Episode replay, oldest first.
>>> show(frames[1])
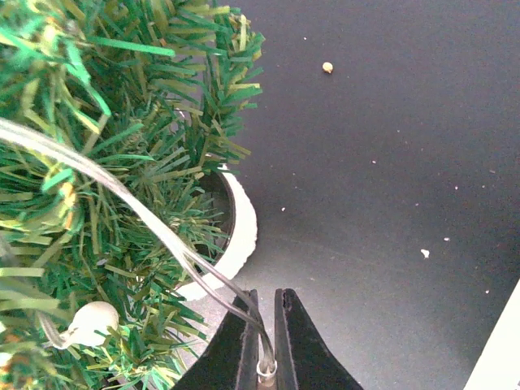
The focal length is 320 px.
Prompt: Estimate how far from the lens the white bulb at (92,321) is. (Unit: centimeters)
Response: 10.7

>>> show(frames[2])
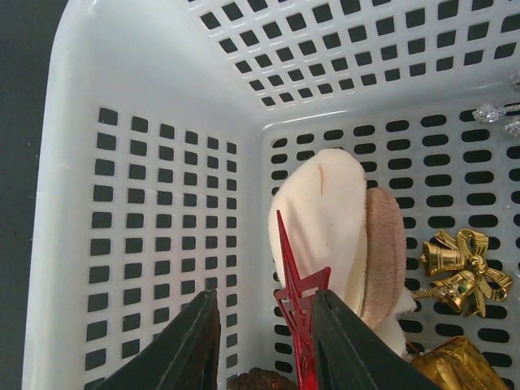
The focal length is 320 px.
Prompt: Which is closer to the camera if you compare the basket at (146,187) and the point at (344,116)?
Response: basket at (146,187)

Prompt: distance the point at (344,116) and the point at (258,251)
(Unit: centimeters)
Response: 8.7

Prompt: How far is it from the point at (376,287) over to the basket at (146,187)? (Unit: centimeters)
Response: 10.1

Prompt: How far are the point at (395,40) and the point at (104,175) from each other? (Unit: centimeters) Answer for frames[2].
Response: 12.7

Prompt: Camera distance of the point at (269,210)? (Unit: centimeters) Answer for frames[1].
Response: 27.8

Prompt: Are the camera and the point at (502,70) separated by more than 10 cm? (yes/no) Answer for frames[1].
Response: Yes.

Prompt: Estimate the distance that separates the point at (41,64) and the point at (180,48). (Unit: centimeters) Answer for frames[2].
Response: 27.5

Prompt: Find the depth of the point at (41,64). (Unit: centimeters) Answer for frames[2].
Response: 32.1

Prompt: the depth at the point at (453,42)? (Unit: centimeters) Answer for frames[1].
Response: 26.1

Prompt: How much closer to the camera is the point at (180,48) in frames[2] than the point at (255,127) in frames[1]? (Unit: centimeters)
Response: 16.9

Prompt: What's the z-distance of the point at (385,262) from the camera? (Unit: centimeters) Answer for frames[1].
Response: 23.9

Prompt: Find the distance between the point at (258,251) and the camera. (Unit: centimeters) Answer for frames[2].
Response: 18.1

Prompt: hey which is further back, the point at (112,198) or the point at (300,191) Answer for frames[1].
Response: point at (300,191)

